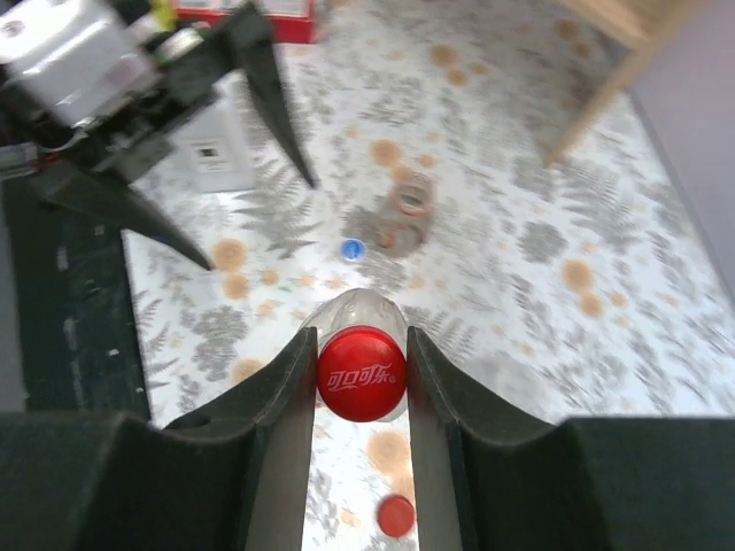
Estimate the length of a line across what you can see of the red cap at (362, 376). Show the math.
Physical size ≈ 3.0 cm
Endpoints: (362, 326), (362, 421)
Size in pixels = 421 − 326 = 95 px
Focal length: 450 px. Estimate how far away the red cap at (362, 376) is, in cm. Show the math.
Depth = focal length × physical size ÷ size in pixels = 450 × 3.0 ÷ 95 = 14.2 cm
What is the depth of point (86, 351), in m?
0.496
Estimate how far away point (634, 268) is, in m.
0.571
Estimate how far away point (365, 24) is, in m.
0.647
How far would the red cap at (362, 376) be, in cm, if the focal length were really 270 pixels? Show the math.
Depth = focal length × physical size ÷ size in pixels = 270 × 3.0 ÷ 95 = 8.5 cm
